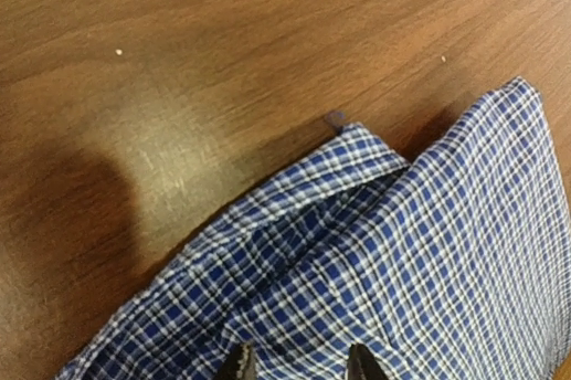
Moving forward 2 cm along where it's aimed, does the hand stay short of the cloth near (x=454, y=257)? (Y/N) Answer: Y.
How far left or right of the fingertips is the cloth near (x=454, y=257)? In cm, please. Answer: 5.6 right
